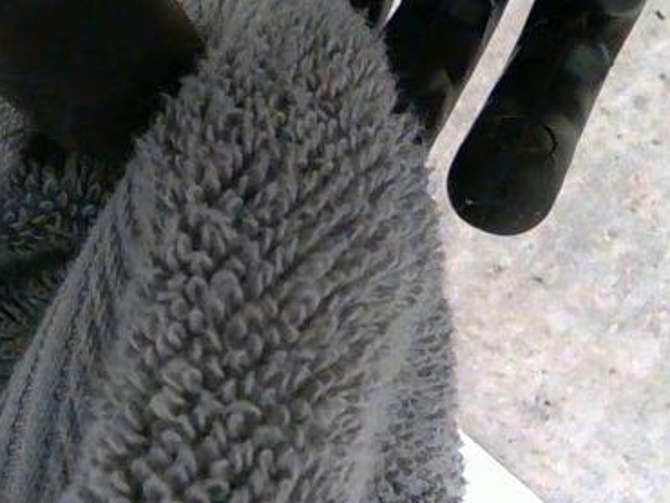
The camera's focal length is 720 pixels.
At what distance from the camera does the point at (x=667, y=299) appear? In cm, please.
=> 65.8 centimeters
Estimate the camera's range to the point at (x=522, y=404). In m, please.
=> 0.711 meters
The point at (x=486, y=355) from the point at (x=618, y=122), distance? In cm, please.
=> 25.5 centimeters
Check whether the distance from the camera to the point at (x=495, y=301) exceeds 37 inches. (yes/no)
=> No
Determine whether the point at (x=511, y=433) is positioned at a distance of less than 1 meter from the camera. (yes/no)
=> Yes
